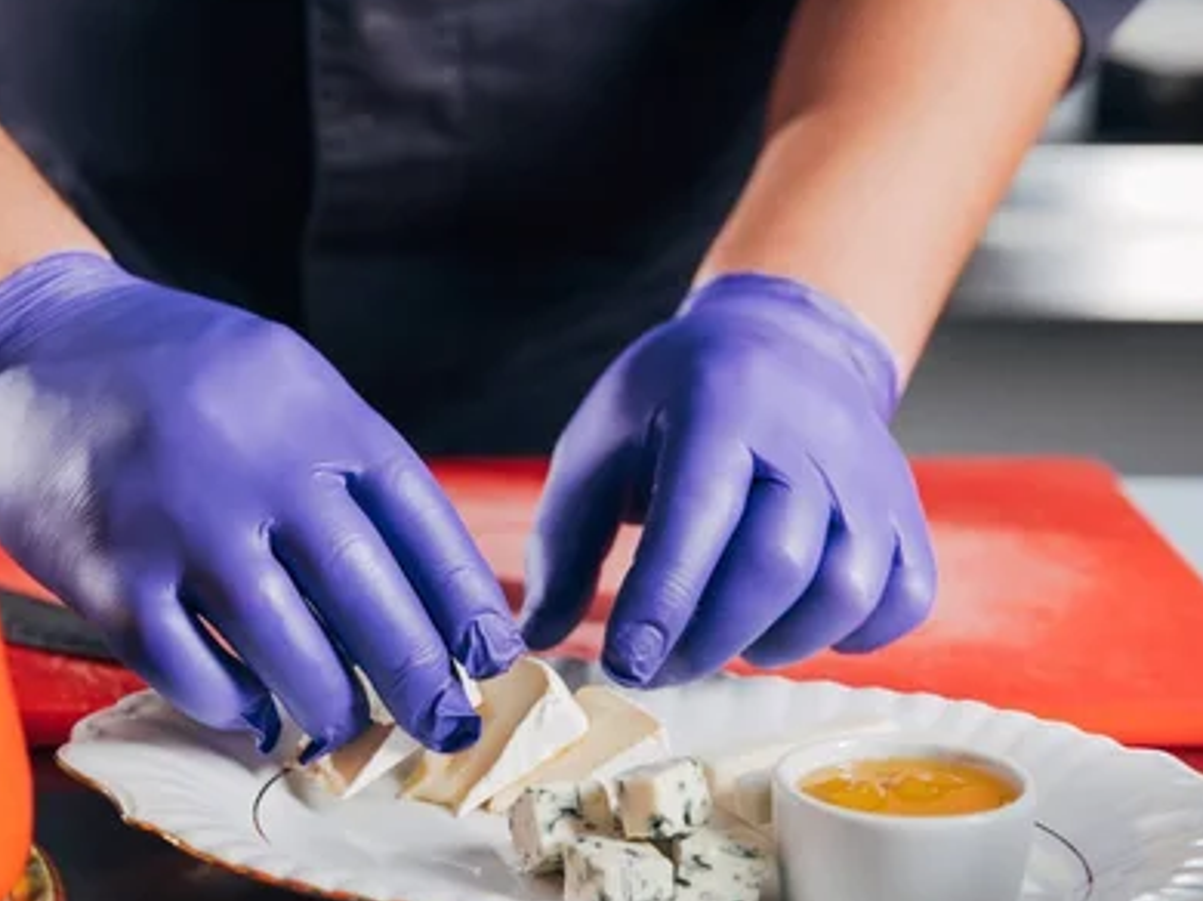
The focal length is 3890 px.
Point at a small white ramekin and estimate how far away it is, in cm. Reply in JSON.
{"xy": [899, 850], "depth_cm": 95.8}
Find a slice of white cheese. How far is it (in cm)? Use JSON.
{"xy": [504, 739], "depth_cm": 107.6}
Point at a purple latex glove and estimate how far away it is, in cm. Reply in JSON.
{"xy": [214, 507], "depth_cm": 106.4}
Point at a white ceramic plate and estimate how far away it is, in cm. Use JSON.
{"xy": [467, 877], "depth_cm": 103.2}
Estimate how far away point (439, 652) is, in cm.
105.6
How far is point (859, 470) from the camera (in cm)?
116.8
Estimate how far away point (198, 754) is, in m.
1.075
